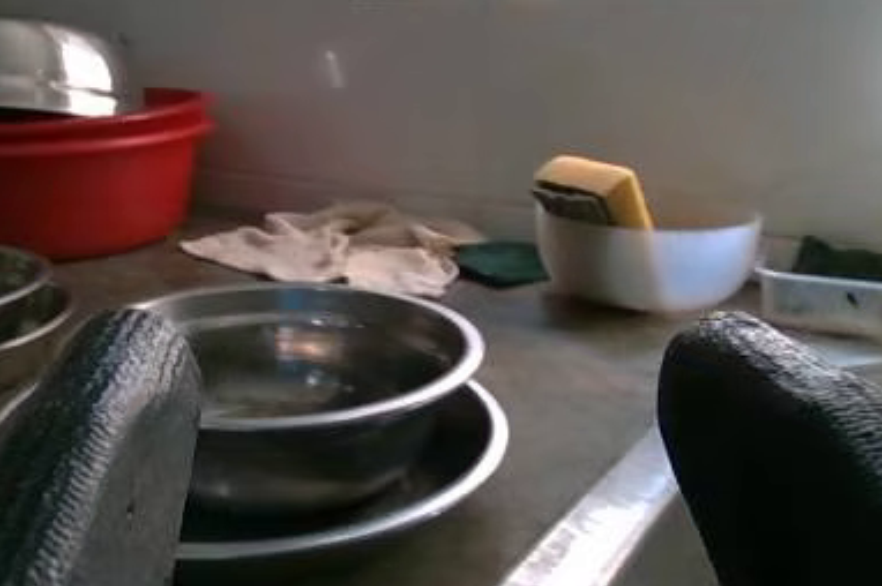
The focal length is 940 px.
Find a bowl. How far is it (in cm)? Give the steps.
Position in the image: (679, 266)
Endpoints: (541, 254), (753, 254)
Apparent size = 753 − 541 = 212 px
Physical size ≈ 12.2 cm
Distance from the camera = focal length × physical size / apparent size = 940 × 12.2 / 212 = 54.1 cm
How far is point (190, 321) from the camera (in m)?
0.405
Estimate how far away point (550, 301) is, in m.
0.593
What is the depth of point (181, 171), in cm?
75.1
